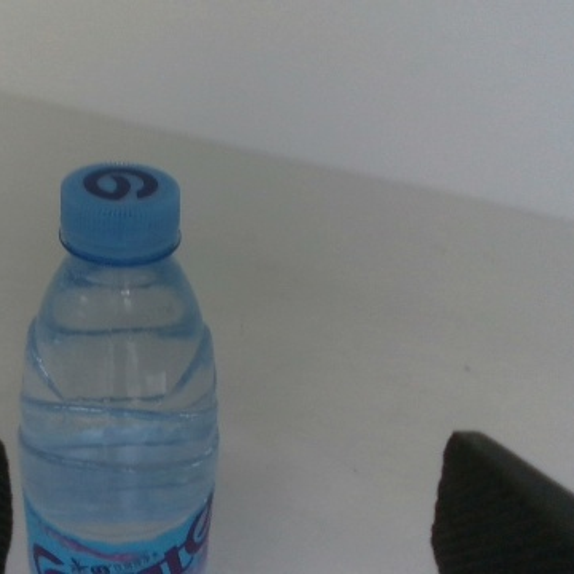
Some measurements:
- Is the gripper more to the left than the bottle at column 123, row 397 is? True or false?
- false
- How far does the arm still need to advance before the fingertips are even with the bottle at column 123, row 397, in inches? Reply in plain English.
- About 2.8 inches.
